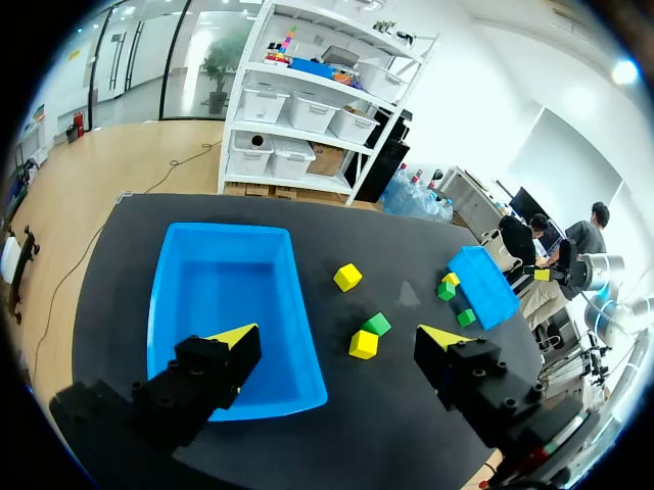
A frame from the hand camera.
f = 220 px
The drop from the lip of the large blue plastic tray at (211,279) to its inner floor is 0.068 metres.
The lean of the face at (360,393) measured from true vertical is 90 degrees.
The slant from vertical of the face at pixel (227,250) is 3 degrees.
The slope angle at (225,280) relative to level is 1 degree.
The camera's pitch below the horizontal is 42 degrees.
